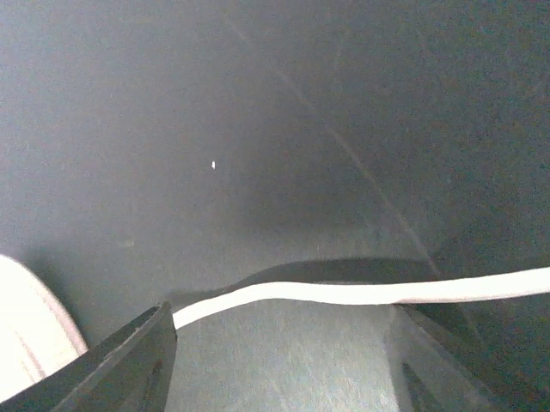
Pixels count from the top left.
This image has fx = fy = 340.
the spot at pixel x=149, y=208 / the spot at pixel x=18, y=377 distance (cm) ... 9.8
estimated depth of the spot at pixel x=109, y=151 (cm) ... 14.8
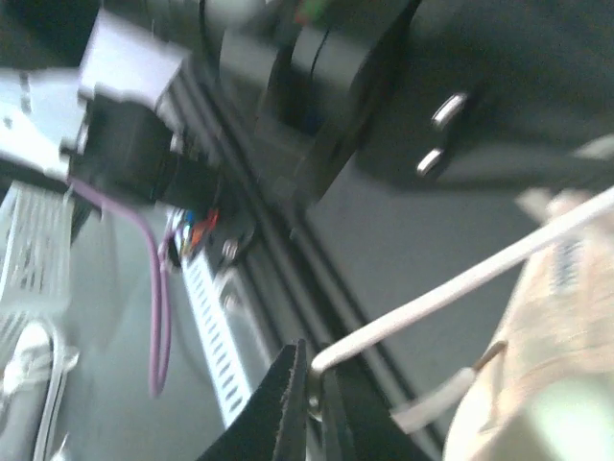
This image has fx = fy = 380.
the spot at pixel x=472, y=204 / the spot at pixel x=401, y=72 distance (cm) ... 16.8
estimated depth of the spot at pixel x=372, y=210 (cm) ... 27.7
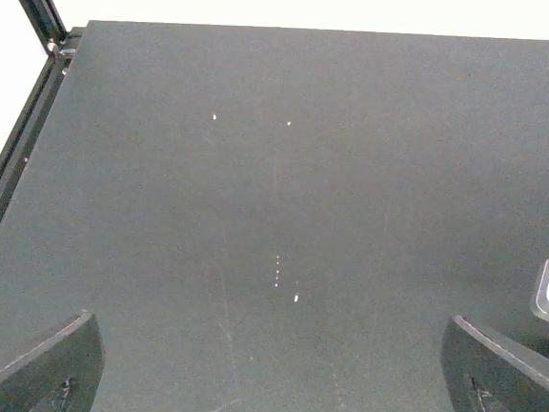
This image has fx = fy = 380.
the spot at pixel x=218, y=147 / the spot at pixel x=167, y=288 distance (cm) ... 16.3
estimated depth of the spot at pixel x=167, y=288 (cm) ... 32.3
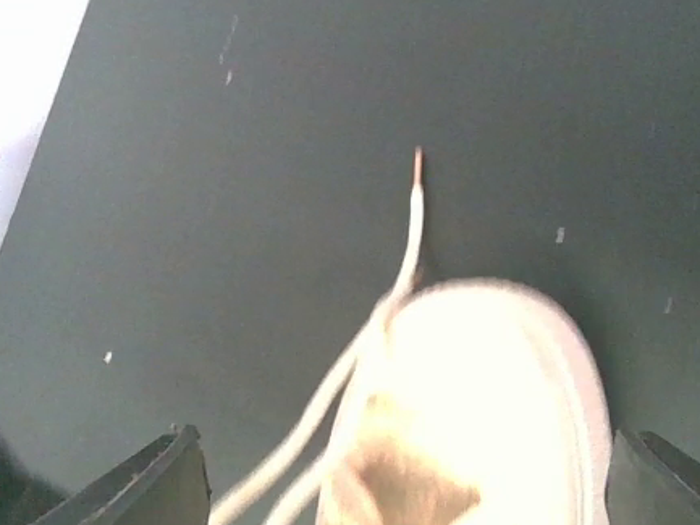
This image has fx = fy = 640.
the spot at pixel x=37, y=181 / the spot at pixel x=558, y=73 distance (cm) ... 49.6
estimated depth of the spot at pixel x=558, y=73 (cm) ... 24.7
